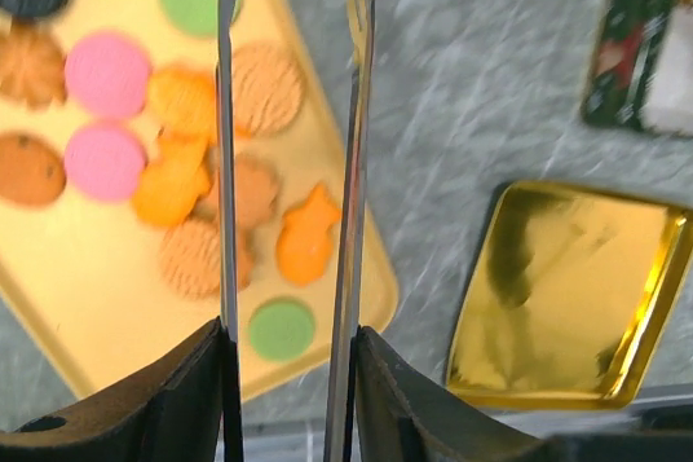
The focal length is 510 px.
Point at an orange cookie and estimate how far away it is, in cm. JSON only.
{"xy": [268, 82], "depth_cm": 28.2}
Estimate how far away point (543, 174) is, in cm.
35.3
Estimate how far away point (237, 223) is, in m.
0.30
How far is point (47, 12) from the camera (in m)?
0.25
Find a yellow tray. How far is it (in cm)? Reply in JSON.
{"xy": [70, 264], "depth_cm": 30.8}
